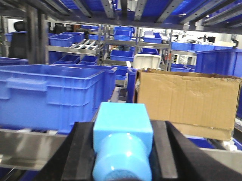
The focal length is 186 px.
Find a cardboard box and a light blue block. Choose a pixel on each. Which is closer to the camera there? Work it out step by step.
Cardboard box: at (185, 99), depth ≈ 57.8 cm
Light blue block: at (123, 125), depth ≈ 9.7 cm
Compare the depths: 9.7 < 57.8
Answer: light blue block
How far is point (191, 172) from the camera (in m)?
0.073
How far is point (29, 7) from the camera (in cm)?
98.4
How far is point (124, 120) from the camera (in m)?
0.102
